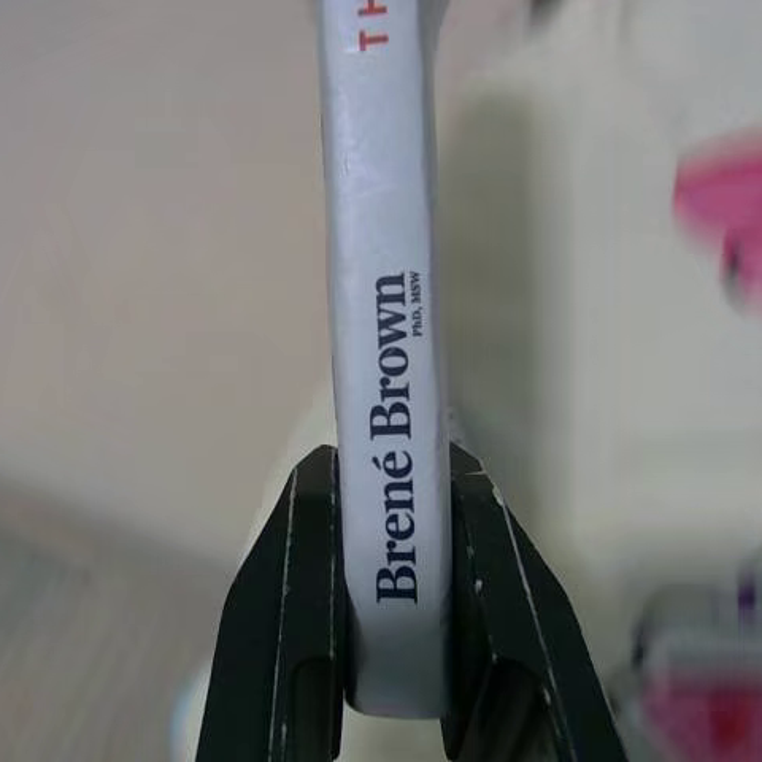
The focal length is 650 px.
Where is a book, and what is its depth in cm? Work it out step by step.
Position in the image: (378, 43)
Opposite edges: (333, 359), (440, 358)
Span in pixels = sqrt((440 - 333)^2 + (359 - 358)^2) = 107 px
True span ≈ 1.2 cm
Distance = focal length * true span / span in pixels = 650 * 1.2 / 107 = 7.3 cm
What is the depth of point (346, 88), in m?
0.08
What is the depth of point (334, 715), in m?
0.07
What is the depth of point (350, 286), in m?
0.07
